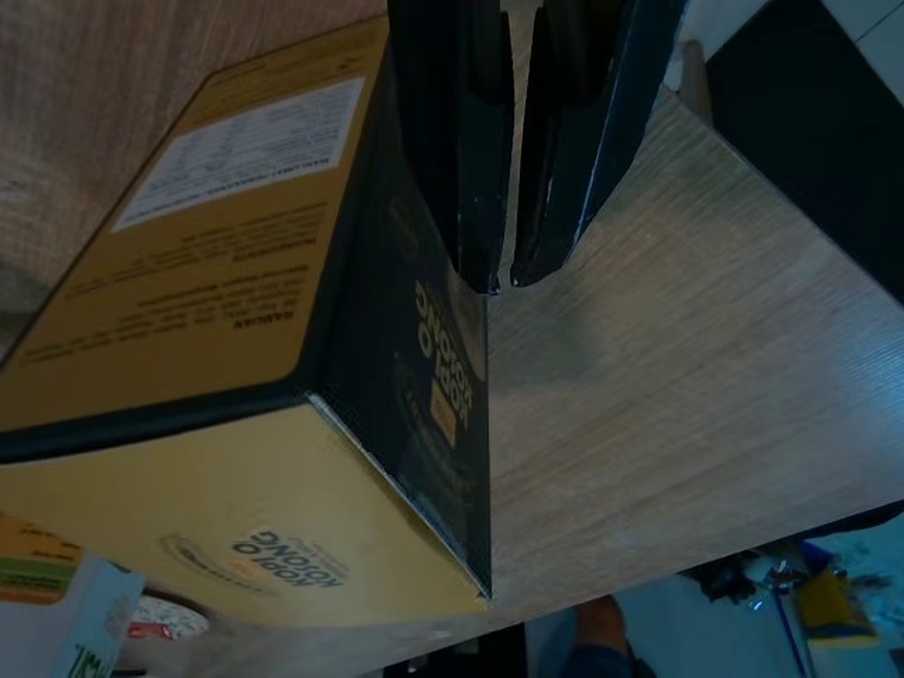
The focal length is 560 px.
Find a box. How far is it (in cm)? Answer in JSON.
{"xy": [243, 396], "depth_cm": 8.7}
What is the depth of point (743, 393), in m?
0.321
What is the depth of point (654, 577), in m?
0.526
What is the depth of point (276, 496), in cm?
11.1
